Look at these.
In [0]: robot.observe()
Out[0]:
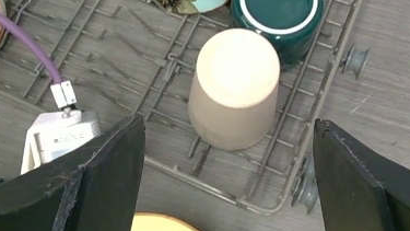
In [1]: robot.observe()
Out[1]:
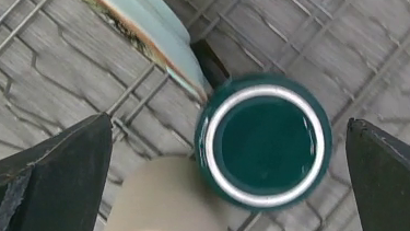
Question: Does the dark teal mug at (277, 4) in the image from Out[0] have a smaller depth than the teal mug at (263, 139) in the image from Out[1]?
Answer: no

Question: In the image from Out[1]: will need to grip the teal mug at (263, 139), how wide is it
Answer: 8.1 centimetres

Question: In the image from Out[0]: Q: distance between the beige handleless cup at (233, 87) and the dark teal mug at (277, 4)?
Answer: 11.0 centimetres

